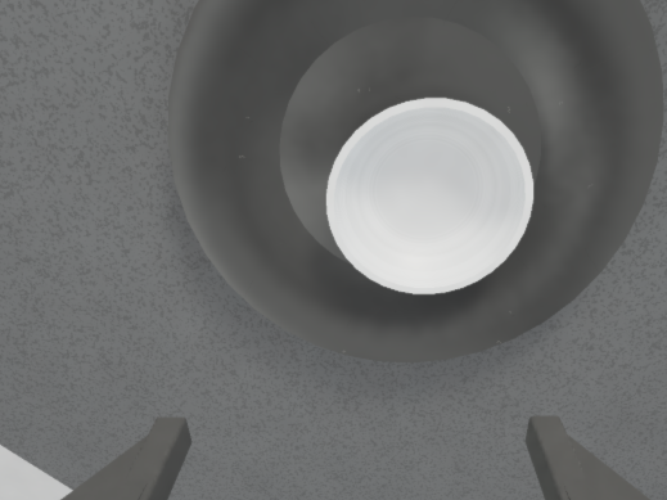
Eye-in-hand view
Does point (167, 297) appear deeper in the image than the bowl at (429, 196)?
Yes
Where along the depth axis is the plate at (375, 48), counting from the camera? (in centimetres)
Depth: 19.9 cm.
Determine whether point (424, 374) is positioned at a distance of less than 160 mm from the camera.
No
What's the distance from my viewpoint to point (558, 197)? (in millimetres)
212 mm or so.
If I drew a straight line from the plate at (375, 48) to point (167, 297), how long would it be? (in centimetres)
I get 15.7 cm.
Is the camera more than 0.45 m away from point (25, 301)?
No
